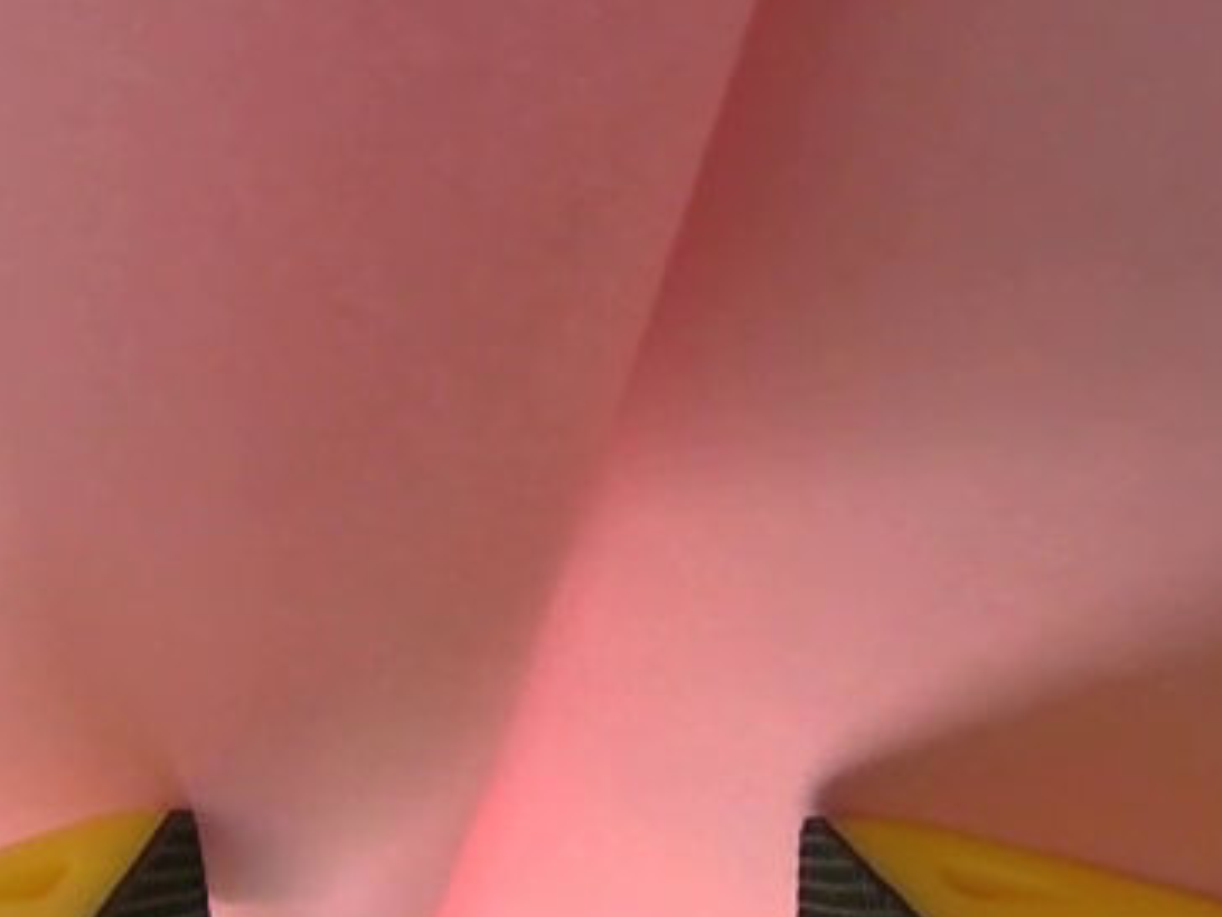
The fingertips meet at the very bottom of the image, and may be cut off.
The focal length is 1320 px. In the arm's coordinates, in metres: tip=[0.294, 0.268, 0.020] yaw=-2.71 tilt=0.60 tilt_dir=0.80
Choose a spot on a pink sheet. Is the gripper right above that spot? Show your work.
Pink sheet: pixel (1082, 471)
Going straight down, the gripper lands at: (559, 802)
Error right in the picture ≈ 0.025 m
Error up in the picture ≈ 0.043 m
Picture right, in the arm's axes = (cos(yaw), sin(yaw)) = (cos(-2.71), sin(-2.71)) = (-0.908, -0.418)
Picture up, in the arm's axes = (-sin(yaw), cos(yaw)) = (0.418, -0.908)
Move = error right · picture right + error up · picture up = 0.025 · (-0.908, -0.418) + 0.043 · (0.418, -0.908) = (-0.005, -0.049) m
Goal = tip + move = (0.294, 0.268) + (-0.005, -0.049) = (0.289, 0.219) m
Length of the move = √((-0.005)² + (-0.049)²) = 0.049 m
Lined up (within 0.02 m)? 0.049 ≥ 0.02, so no
